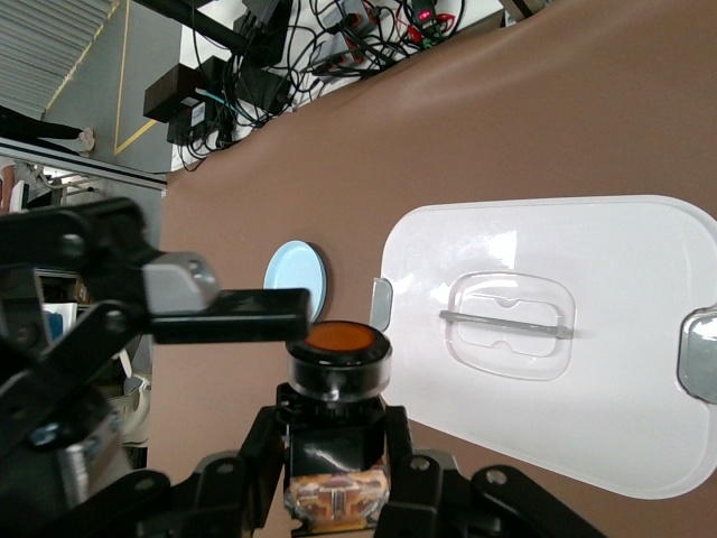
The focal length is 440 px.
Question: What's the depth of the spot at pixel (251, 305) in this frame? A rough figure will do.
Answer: Somewhere near 145 millimetres.

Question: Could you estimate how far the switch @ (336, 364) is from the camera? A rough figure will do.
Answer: Close to 126 millimetres.

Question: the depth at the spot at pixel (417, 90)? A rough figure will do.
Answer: Somewhere near 714 millimetres.

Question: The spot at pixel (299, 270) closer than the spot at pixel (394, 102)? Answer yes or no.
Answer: No

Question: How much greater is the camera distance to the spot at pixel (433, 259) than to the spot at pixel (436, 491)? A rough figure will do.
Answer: The spot at pixel (433, 259) sits 372 millimetres further back.

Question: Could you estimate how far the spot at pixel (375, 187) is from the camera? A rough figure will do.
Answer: Its depth is about 756 millimetres.

